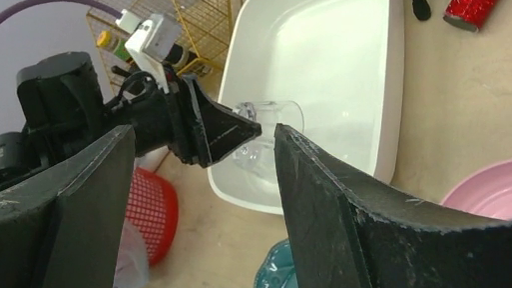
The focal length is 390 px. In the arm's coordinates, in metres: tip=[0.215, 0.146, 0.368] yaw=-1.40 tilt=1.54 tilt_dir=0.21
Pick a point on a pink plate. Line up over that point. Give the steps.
Pink plate: pixel (487, 193)
Where the gripper would land: right of the image
Offset right in the image ≈ -0.005 m
Offset up in the image ≈ 0.063 m
Image right, in the arm's axes = (cos(yaw), sin(yaw)) = (cos(-1.40), sin(-1.40)) = (0.170, -0.985)
Image up, in the arm's axes = (-sin(yaw), cos(yaw)) = (0.985, 0.170)
Move = offset right · image right + offset up · image up = -0.005 · (0.170, -0.985) + 0.063 · (0.985, 0.170) = (0.061, 0.016) m
Target = tip + move = (0.215, 0.146) + (0.061, 0.016) = (0.276, 0.162) m
Length of the move = √(0.061² + 0.016²) = 0.063 m
Lined up already (within 0.02 m)? 0.063 ≥ 0.02, so no
